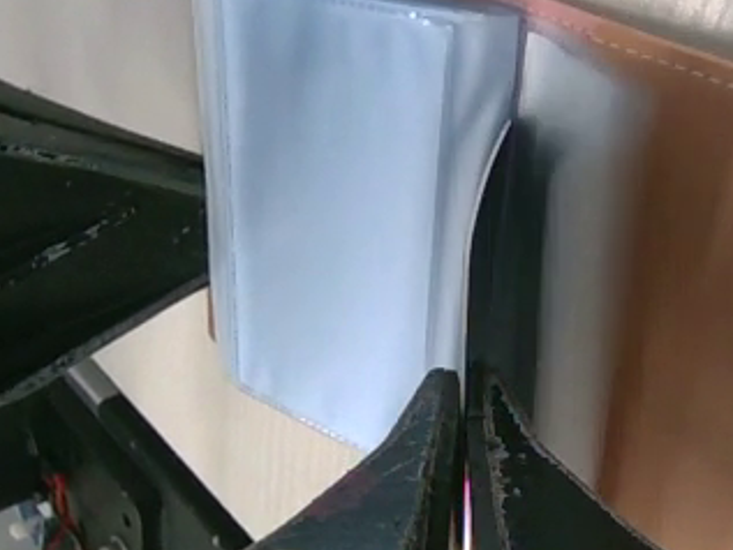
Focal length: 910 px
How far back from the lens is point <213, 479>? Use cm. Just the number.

31.4

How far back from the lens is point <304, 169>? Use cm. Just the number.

17.5

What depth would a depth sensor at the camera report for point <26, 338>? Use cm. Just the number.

20.6

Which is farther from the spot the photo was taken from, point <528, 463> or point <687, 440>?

point <687, 440>

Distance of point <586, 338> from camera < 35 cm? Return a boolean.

true

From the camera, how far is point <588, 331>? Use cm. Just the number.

15.6

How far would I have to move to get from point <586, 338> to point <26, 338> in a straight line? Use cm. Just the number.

12.1

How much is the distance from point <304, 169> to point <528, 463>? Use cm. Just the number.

9.0

